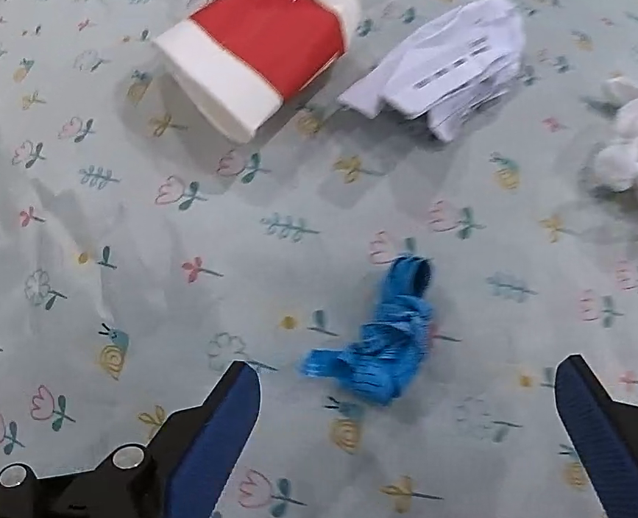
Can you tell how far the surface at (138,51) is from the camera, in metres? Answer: 0.226 m
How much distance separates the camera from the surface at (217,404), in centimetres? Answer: 9.6 cm
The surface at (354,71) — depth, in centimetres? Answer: 21.9 cm
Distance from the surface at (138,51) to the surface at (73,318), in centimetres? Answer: 15.0 cm
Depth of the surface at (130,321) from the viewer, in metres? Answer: 0.173 m
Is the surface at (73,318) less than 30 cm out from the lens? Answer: yes
